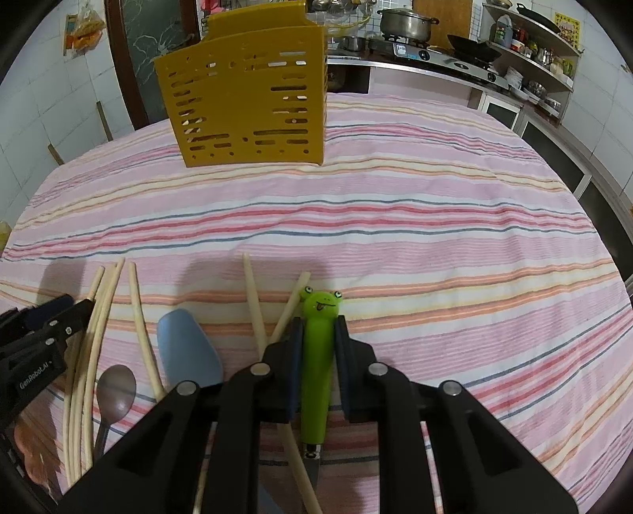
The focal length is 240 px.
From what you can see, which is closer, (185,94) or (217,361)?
(217,361)

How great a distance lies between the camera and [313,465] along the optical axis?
8.3cm

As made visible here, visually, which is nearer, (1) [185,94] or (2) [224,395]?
(2) [224,395]

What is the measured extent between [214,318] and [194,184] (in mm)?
140

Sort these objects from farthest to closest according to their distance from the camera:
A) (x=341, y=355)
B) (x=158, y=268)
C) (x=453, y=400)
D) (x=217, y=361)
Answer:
(x=158, y=268) → (x=217, y=361) → (x=341, y=355) → (x=453, y=400)

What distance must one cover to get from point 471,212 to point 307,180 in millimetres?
142

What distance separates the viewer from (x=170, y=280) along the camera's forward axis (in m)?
0.14

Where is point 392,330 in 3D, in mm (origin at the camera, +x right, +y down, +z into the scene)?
(40, 38, 123)

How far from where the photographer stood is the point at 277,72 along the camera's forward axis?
0.486ft

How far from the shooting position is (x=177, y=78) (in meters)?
0.14

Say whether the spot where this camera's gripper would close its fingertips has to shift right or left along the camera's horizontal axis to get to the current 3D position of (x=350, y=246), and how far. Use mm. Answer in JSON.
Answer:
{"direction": "right", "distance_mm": 20}

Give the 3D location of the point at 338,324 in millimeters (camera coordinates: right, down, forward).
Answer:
(9, 30, 109)

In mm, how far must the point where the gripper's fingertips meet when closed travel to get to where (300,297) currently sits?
19

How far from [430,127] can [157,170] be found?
0.34 metres

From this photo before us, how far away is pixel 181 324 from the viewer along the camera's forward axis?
118mm

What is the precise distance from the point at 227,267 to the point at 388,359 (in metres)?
0.11

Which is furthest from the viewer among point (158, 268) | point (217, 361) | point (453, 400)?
point (158, 268)

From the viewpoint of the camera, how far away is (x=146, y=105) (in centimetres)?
108.4

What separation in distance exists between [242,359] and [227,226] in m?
0.09

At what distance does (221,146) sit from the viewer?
0.21 m

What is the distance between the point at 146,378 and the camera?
0.10m

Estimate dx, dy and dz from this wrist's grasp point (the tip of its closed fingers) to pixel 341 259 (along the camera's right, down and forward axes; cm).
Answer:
(1.3, -3.6, 2.0)

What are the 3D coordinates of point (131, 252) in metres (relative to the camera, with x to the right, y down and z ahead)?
(-0.150, -0.006, 0.155)

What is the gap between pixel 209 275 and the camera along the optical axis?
14.2cm

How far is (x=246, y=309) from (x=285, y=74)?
0.17 m

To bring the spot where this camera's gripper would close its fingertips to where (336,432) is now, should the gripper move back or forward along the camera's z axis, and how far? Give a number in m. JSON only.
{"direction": "back", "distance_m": 0.036}
